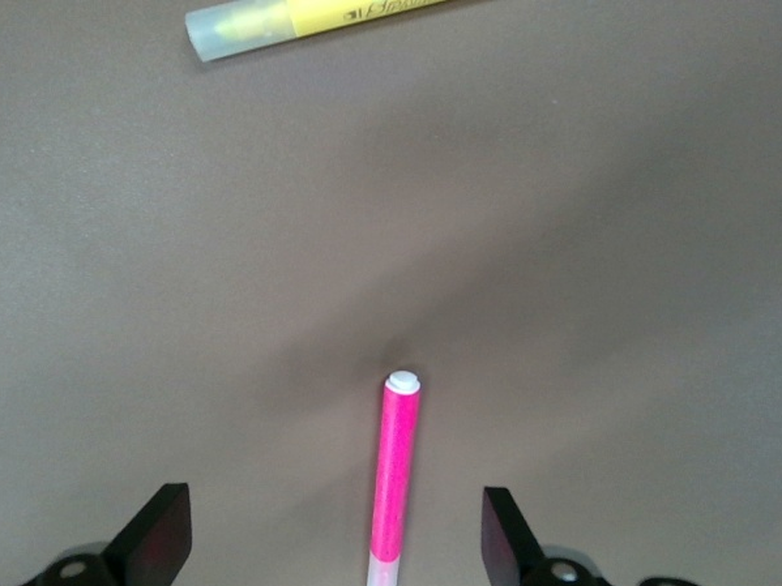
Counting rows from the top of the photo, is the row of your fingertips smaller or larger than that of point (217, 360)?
Larger

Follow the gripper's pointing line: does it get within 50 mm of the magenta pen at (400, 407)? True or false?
True

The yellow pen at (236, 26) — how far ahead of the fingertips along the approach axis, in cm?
3.4

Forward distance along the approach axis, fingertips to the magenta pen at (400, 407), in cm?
6.3

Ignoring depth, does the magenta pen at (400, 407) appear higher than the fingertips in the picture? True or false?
True

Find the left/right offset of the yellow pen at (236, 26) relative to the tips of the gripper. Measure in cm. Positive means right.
-3.8

